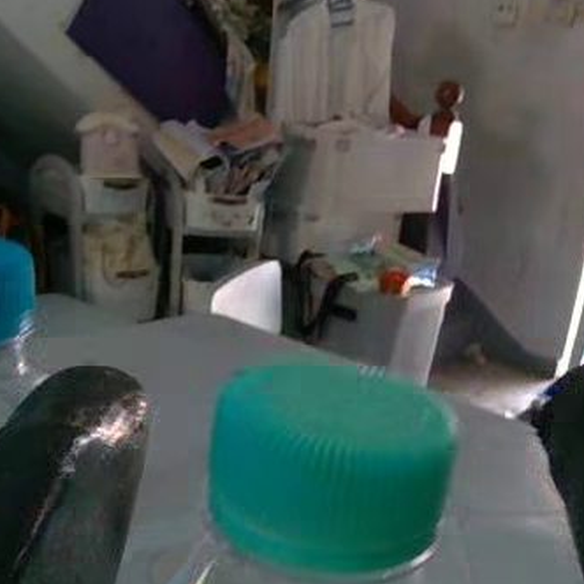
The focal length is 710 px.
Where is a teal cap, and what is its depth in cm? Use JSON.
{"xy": [333, 461], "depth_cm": 7.9}
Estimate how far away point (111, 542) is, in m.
0.08
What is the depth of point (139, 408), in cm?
9.4
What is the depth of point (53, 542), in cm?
6.5
